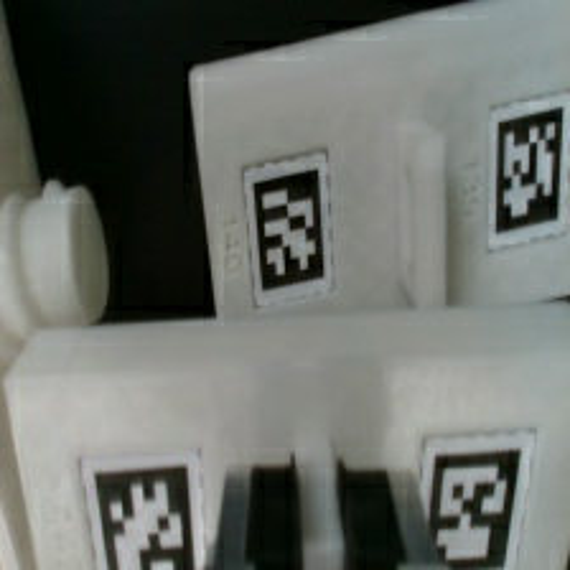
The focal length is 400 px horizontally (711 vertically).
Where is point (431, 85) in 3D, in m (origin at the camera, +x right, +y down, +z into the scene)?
(0.041, -0.032, 0.117)

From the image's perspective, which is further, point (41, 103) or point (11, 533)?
point (41, 103)

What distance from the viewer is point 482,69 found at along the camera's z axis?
0.385 feet

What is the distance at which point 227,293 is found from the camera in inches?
4.95

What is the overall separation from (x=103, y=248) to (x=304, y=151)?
0.06 meters

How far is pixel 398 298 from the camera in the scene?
12.8 cm

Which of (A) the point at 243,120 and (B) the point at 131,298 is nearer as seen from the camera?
(A) the point at 243,120

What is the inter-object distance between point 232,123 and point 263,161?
11mm

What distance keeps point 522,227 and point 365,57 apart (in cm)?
5.8

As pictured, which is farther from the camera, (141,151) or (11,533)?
(141,151)

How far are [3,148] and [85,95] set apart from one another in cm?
2.7

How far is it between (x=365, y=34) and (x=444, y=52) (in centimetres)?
2.3

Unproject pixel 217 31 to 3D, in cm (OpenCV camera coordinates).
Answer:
(-2.2, -4.3, 12.3)

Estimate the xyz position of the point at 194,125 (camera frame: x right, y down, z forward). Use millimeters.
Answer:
(-28, -25, 117)

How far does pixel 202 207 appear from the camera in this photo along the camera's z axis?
0.13 metres

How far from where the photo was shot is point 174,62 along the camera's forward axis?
0.406 ft

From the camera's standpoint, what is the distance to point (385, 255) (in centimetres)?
12.6

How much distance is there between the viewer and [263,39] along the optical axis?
0.406 ft

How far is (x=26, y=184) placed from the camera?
12.7 cm

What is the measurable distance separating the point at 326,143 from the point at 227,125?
2.9 cm

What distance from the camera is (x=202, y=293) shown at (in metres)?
0.14
